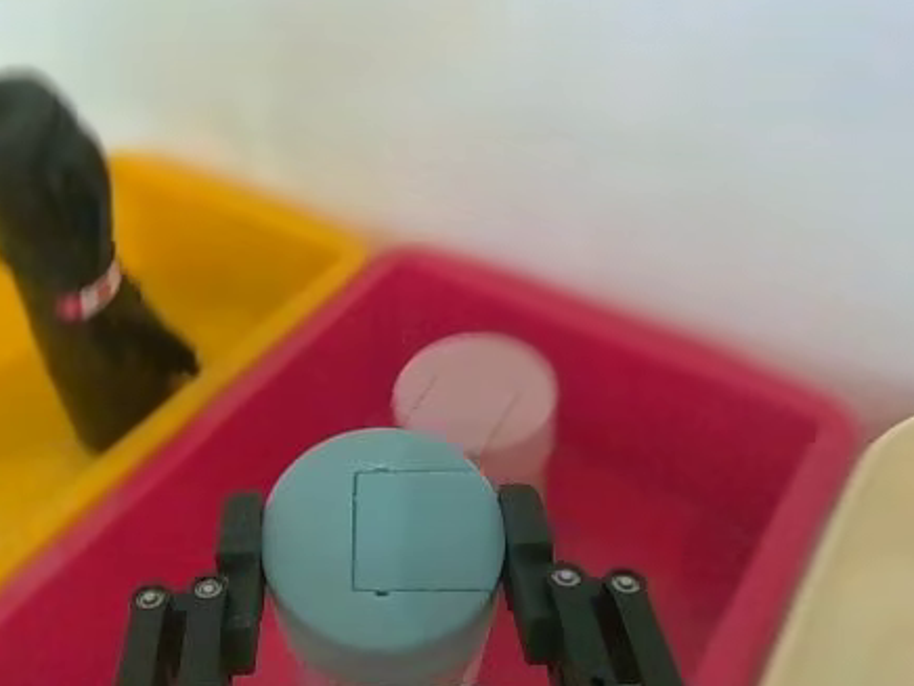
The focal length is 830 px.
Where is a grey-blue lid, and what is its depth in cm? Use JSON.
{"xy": [378, 563], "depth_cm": 15.7}
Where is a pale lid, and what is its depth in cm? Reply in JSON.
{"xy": [474, 401], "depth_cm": 25.3}
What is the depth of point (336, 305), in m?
0.32
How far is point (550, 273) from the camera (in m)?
0.32
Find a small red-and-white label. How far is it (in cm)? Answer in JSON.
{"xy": [89, 290], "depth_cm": 30.0}
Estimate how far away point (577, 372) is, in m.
0.30
